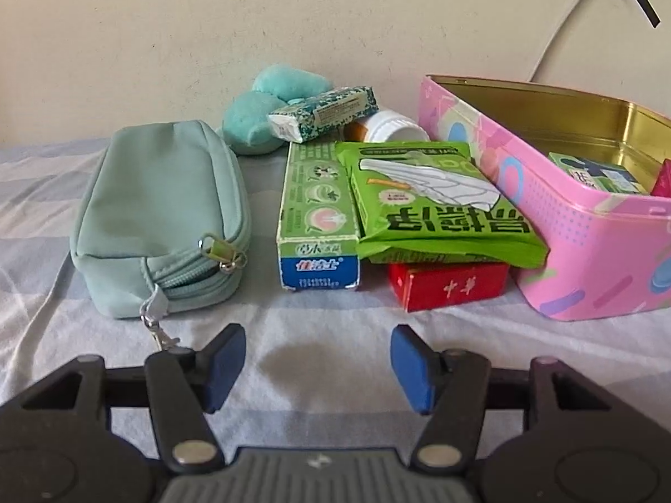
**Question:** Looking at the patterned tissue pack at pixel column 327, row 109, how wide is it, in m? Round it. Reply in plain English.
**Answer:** Edge to edge, the patterned tissue pack at pixel column 327, row 109 spans 0.03m.

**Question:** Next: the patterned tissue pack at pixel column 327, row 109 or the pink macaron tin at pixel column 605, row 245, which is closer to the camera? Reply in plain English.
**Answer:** Comparing the patterned tissue pack at pixel column 327, row 109 with the pink macaron tin at pixel column 605, row 245, the nearer to the camera is the pink macaron tin.

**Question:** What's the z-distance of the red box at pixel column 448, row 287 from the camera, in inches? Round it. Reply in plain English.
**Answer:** Seen from the camera, the red box at pixel column 448, row 287 lies at a depth of 8in.

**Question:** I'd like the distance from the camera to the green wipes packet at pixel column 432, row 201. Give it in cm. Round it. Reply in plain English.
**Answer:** Looking through the camera, the green wipes packet at pixel column 432, row 201 is about 19cm away.

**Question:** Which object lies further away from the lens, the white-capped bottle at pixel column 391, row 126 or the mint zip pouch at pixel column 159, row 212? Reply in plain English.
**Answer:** Checking the white-capped bottle at pixel column 391, row 126 against the mint zip pouch at pixel column 159, row 212, the farther from the camera turns out to be the white-capped bottle.

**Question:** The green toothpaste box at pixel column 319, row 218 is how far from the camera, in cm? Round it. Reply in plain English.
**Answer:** The green toothpaste box at pixel column 319, row 218 appears at a camera distance of 21cm.

